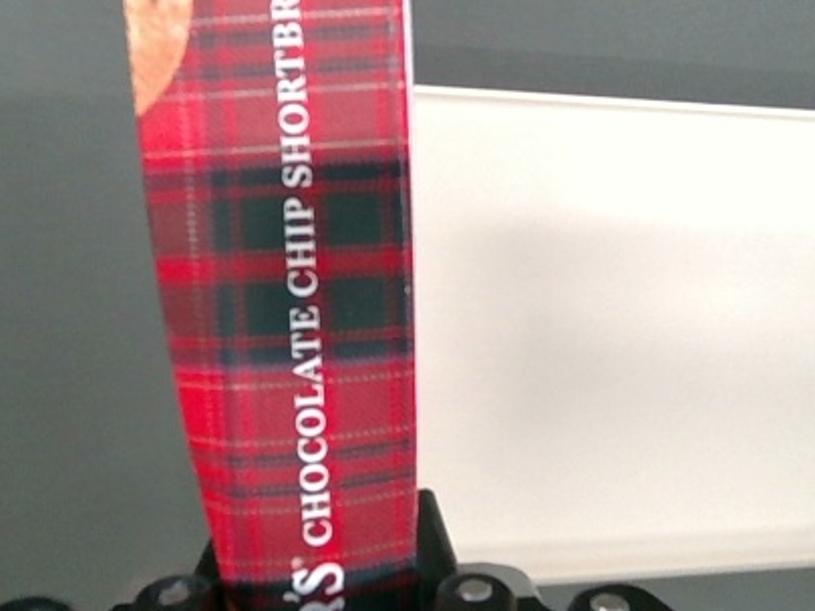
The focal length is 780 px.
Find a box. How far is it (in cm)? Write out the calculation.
Location: (280, 238)
Opposite edges: (162, 297), (411, 285)
Size in pixels = sqrt((411 - 162)**2 + (297 - 285)**2) = 249 px
Real size ~ 3.5 cm
Distance = focal length * real size / size in pixels = 780 * 3.5 / 249 = 11.0 cm
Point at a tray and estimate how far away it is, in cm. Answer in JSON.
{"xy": [681, 320], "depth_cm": 42.7}
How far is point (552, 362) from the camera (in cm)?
41.9
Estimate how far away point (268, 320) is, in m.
0.11
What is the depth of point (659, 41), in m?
0.40
